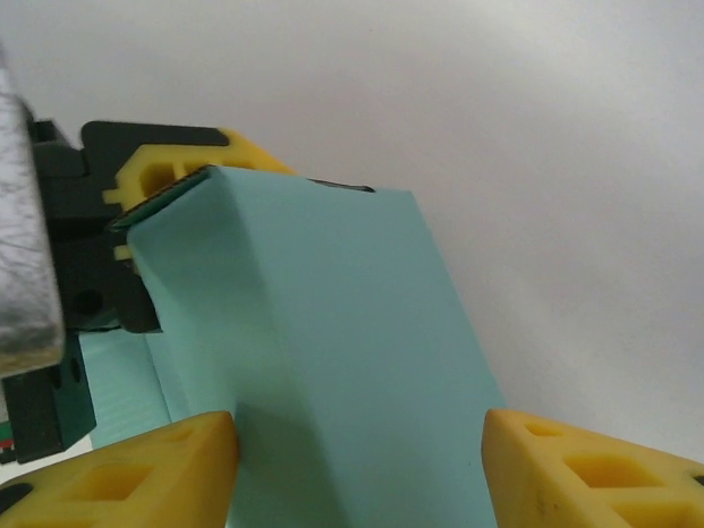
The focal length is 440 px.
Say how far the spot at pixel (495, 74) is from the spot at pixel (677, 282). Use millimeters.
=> 108
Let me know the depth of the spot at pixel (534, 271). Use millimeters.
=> 174
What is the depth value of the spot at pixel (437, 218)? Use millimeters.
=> 184
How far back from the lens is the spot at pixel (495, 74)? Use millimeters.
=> 185
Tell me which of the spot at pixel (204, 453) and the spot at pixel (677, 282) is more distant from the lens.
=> spot at pixel (677, 282)
